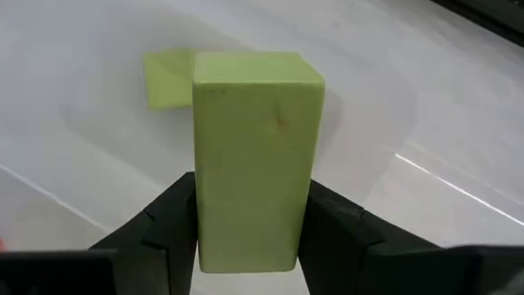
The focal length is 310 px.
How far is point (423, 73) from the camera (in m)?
0.18
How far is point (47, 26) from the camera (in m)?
0.21
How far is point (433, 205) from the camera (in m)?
0.19
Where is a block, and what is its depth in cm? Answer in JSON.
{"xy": [258, 90], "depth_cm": 7.0}
